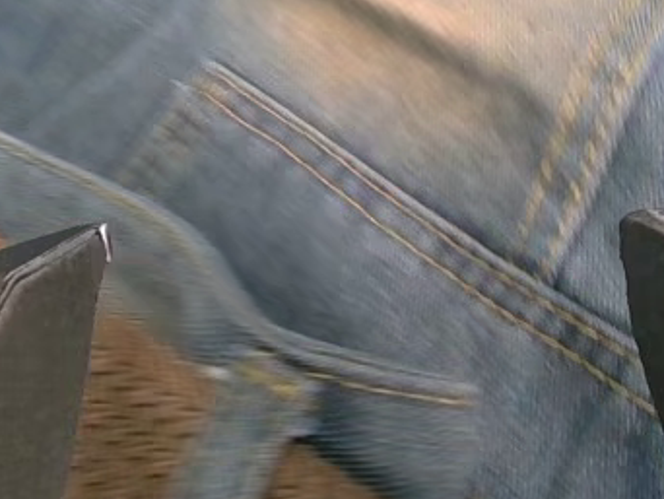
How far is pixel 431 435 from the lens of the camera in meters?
0.116

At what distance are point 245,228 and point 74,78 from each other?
5.7 cm

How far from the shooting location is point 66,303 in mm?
91

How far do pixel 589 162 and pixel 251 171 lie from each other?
2.38 inches

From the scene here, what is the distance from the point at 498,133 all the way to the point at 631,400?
0.048m

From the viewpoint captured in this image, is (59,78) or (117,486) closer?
(117,486)

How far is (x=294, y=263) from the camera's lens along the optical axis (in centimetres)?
13.4

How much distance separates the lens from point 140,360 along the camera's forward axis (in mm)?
119

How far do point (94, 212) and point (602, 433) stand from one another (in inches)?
3.75

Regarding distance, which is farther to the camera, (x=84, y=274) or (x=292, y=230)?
(x=292, y=230)

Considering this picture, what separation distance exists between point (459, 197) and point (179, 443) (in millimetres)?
60

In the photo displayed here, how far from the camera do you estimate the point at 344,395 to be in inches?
4.66

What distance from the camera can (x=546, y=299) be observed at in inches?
4.78

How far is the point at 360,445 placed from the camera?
11.5cm

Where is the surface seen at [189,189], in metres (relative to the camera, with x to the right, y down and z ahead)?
(-0.027, -0.012, 0.146)

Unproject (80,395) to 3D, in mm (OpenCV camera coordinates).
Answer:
(-31, 18, 94)

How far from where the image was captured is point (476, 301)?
0.124 metres

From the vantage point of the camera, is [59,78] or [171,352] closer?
[171,352]

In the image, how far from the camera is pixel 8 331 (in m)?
0.075

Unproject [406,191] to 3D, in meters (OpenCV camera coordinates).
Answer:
(0.013, -0.010, 0.132)
